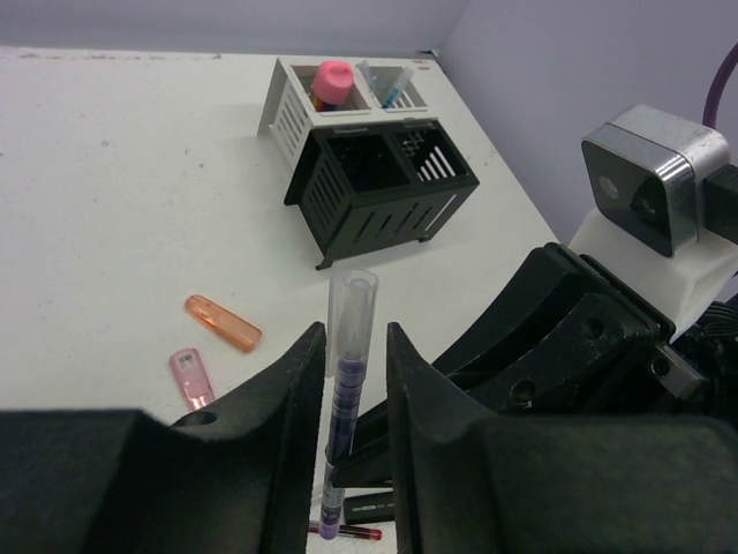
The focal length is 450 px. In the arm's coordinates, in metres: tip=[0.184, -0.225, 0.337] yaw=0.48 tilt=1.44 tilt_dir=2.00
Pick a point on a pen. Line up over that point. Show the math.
Pen: pixel (349, 531)
Where the gripper would land: (351, 354)
Gap right in the picture ~ 0.116 m
Gap up in the picture ~ -0.024 m
Picture right, in the arm's axes = (cos(yaw), sin(yaw)) = (cos(0.48), sin(0.48)) = (0.887, 0.462)
Picture up, in the arm's axes = (-sin(yaw), cos(yaw)) = (-0.462, 0.887)
Move = gap right * picture right + gap up * picture up = 0.116 * (0.887, 0.462) + (-0.024) * (-0.462, 0.887) = (0.114, 0.032) m
New position = tip + move = (0.184, -0.225) + (0.114, 0.032) = (0.298, -0.193) m
Distance to move = sqrt(0.114**2 + 0.032**2) = 0.118 m
Lined up to begin with (within 0.02 m)? 0.118 >= 0.02, so no
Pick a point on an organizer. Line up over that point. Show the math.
Organizer: pixel (419, 181)
Where the gripper would land: (351, 354)
Gap right in the picture ~ 0.140 m
Gap up in the picture ~ 0.314 m
Picture right, in the arm's axes = (cos(yaw), sin(yaw)) = (cos(0.48), sin(0.48)) = (0.887, 0.462)
Picture up, in the arm's axes = (-sin(yaw), cos(yaw)) = (-0.462, 0.887)
Move = gap right * picture right + gap up * picture up = 0.140 * (0.887, 0.462) + 0.314 * (-0.462, 0.887) = (-0.021, 0.343) m
New position = tip + move = (0.184, -0.225) + (-0.021, 0.343) = (0.163, 0.118) m
Distance to move = sqrt((-0.021)**2 + 0.343**2) = 0.344 m
Lined up to begin with (within 0.02 m)? 0.344 >= 0.02, so no
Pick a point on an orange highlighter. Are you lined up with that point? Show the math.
Orange highlighter: pixel (226, 323)
Where the gripper would land: (351, 354)
Gap right in the picture ~ -0.031 m
Gap up in the picture ~ 0.161 m
Picture right, in the arm's axes = (cos(yaw), sin(yaw)) = (cos(0.48), sin(0.48)) = (0.887, 0.462)
Picture up, in the arm's axes = (-sin(yaw), cos(yaw)) = (-0.462, 0.887)
Move = gap right * picture right + gap up * picture up = -0.031 * (0.887, 0.462) + 0.161 * (-0.462, 0.887) = (-0.102, 0.128) m
New position = tip + move = (0.184, -0.225) + (-0.102, 0.128) = (0.082, -0.097) m
Distance to move = sqrt((-0.102)**2 + 0.128**2) = 0.164 m
Lined up (within 0.02 m)? 0.164 >= 0.02, so no
